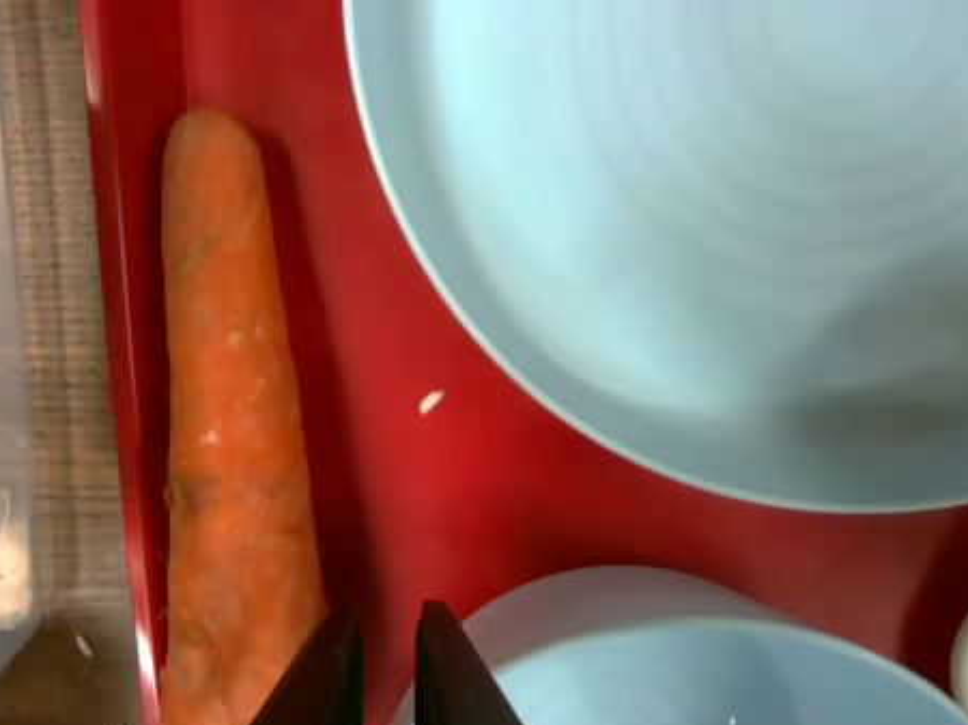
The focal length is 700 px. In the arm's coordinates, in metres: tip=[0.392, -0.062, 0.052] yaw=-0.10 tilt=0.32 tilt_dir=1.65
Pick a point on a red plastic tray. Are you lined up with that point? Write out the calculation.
Red plastic tray: at (472, 502)
Where the gripper would land: (406, 506)
Error right in the image ~ 0.014 m
Error up in the image ~ 0.000 m
Image right, in the arm's axes = (cos(yaw), sin(yaw)) = (cos(-0.10), sin(-0.10)) = (0.995, -0.100)
Image up, in the arm's axes = (-sin(yaw), cos(yaw)) = (0.100, 0.995)
Move = error right * image right + error up * image up = 0.014 * (0.995, -0.100) + 0.000 * (0.100, 0.995) = (0.014, -0.001) m
Target = tip + move = (0.392, -0.062) + (0.014, -0.001) = (0.406, -0.063) m
Length of the move = sqrt(0.014**2 + (-0.001)**2) = 0.014 m
Lined up (within 0.02 m)? 0.014 < 0.02, so yes
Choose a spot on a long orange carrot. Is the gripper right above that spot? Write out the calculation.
Long orange carrot: at (248, 609)
Where the gripper would land: (406, 506)
Error right in the image ~ -0.027 m
Error up in the image ~ -0.011 m
Image right, in the arm's axes = (cos(yaw), sin(yaw)) = (cos(-0.10), sin(-0.10)) = (0.995, -0.100)
Image up, in the arm's axes = (-sin(yaw), cos(yaw)) = (0.100, 0.995)
Move = error right * image right + error up * image up = -0.027 * (0.995, -0.100) + (-0.011) * (0.100, 0.995) = (-0.028, -0.008) m
Target = tip + move = (0.392, -0.062) + (-0.028, -0.008) = (0.364, -0.070) m
Length of the move = sqrt((-0.028)**2 + (-0.008)**2) = 0.029 m
Lined up (within 0.02 m)? 0.029 >= 0.02, so no
